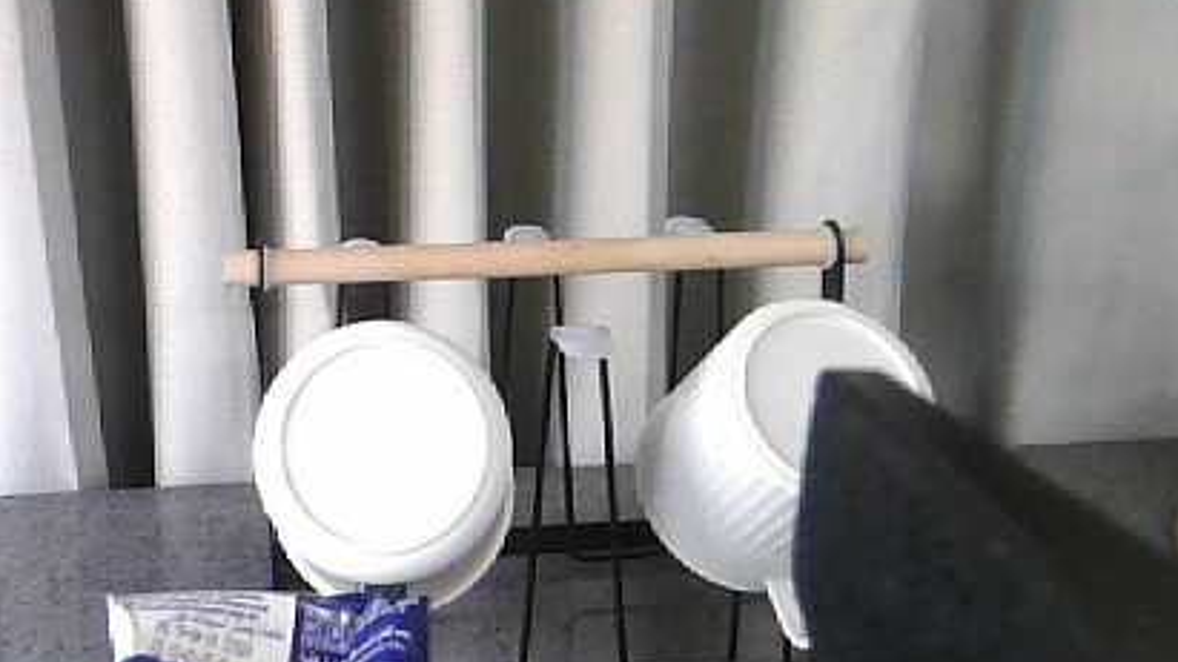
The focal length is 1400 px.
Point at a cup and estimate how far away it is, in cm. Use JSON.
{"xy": [720, 462], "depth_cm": 47.8}
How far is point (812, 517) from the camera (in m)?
0.105
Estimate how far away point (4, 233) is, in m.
0.655
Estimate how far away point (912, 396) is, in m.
0.099
